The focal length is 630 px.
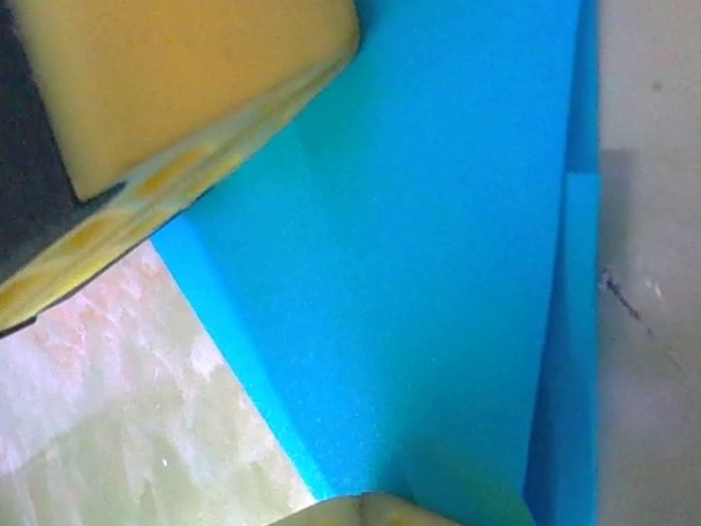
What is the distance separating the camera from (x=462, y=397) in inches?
3.02

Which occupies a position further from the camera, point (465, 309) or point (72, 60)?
point (465, 309)

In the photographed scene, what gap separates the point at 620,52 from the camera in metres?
0.058

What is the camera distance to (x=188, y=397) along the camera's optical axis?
0.424 ft

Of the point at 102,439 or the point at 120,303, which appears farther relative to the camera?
the point at 102,439

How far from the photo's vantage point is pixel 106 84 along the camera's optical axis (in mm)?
54

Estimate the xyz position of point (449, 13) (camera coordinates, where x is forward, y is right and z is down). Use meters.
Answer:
(0.069, 0.011, -0.027)

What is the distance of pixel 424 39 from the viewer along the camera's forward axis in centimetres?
7.2

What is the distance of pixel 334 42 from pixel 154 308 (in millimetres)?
80

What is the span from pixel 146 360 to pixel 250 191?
61mm

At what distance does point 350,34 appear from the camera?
74 mm

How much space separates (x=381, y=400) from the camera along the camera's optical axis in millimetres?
86

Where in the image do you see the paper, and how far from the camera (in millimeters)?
[462, 214], 73 millimeters

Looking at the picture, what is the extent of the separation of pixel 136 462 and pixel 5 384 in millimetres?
102

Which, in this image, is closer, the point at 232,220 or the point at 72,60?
the point at 72,60

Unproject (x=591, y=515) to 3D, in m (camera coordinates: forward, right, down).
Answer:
(0.068, 0.027, 0.028)

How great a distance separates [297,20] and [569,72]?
29mm

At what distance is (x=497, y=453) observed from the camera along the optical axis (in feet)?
0.243
